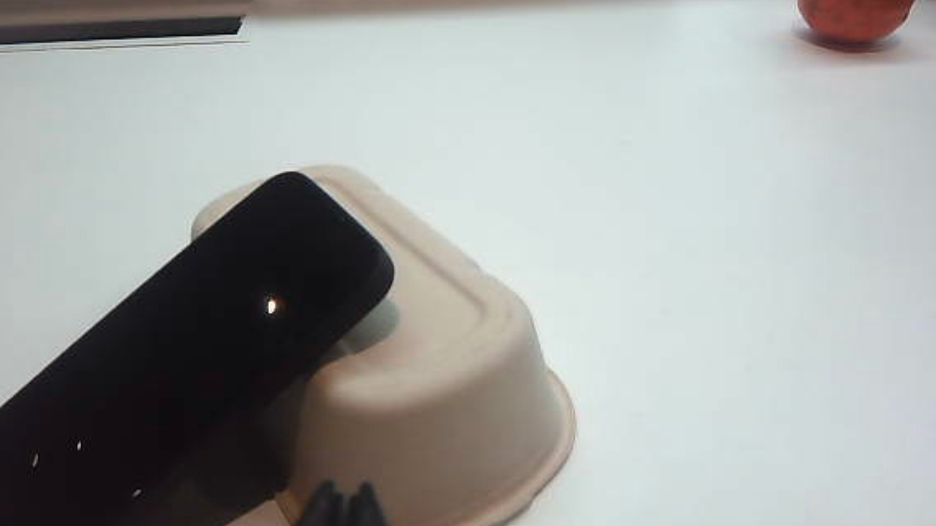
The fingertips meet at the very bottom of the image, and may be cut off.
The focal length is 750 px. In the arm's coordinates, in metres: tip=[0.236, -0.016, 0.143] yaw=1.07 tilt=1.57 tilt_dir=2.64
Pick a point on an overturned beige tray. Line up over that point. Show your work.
Overturned beige tray: at (442, 389)
Where the gripper would land: below the image
Offset right in the image ≈ 0.012 m
Offset up in the image ≈ 0.106 m
Image right, in the arm's axes = (cos(yaw), sin(yaw)) = (cos(1.07), sin(1.07)) = (0.480, 0.877)
Image up, in the arm's axes = (-sin(yaw), cos(yaw)) = (-0.877, 0.480)
Move = offset right * image right + offset up * image up = 0.012 * (0.480, 0.877) + 0.106 * (-0.877, 0.480) = (-0.087, 0.061) m
Goal = tip + move = (0.236, -0.016) + (-0.087, 0.061) = (0.149, 0.045) m
Distance to move = sqrt((-0.087)^2 + 0.061^2) = 0.106 m
Lined up before moving (within 0.02 m)? 0.106 >= 0.02, so no
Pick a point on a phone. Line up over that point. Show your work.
Phone: at (162, 389)
Where the gripper would land: below the image
Offset right in the image ≈ -0.076 m
Offset up in the image ≈ 0.107 m
Image right, in the arm's axes = (cos(yaw), sin(yaw)) = (cos(1.07), sin(1.07)) = (0.480, 0.877)
Image up, in the arm's axes = (-sin(yaw), cos(yaw)) = (-0.877, 0.480)
Move = offset right * image right + offset up * image up = -0.076 * (0.480, 0.877) + 0.107 * (-0.877, 0.480) = (-0.130, -0.015) m
Goal = tip + move = (0.236, -0.016) + (-0.130, -0.015) = (0.106, -0.031) m
Distance to move = sqrt((-0.130)^2 + (-0.015)^2) = 0.131 m
Lined up before moving (within 0.02 m)? 0.131 >= 0.02, so no
